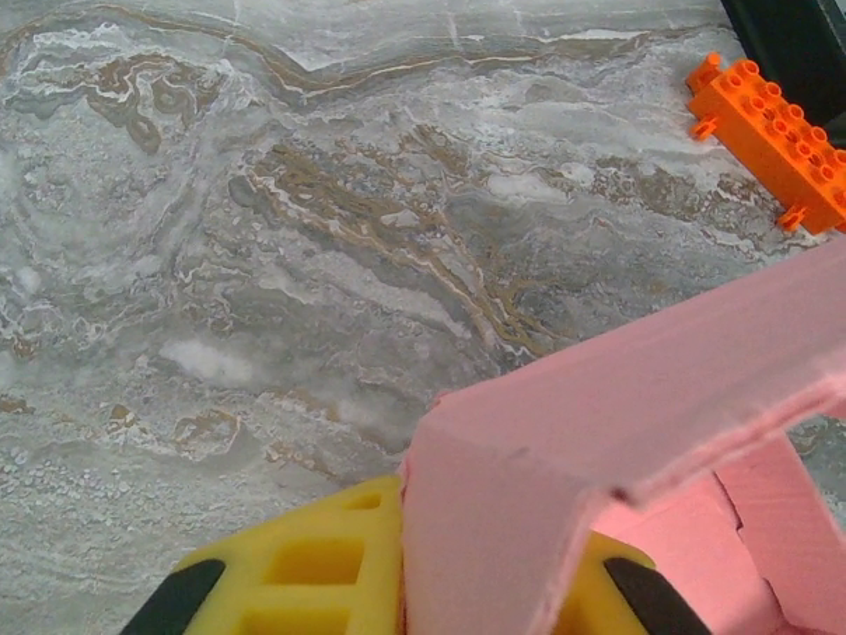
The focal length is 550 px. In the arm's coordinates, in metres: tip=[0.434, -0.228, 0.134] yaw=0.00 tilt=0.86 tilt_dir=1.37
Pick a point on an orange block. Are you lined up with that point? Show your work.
Orange block: at (741, 108)
Going straight down, the gripper lands at: (341, 515)
Offset right in the image ~ 0.191 m
Offset up in the image ~ 0.193 m
Image right, in the arm's axes = (cos(yaw), sin(yaw)) = (cos(0.00), sin(0.00)) = (1.000, 0.000)
Image up, in the arm's axes = (-sin(yaw), cos(yaw)) = (0.000, 1.000)
Move = offset right * image right + offset up * image up = 0.191 * (1.000, 0.000) + 0.193 * (0.000, 1.000) = (0.191, 0.193) m
Goal = tip + move = (0.434, -0.228) + (0.191, 0.193) = (0.625, -0.035) m
Length of the move = sqrt(0.191**2 + 0.193**2) = 0.272 m
Lined up (within 0.02 m)? 0.272 >= 0.02, so no
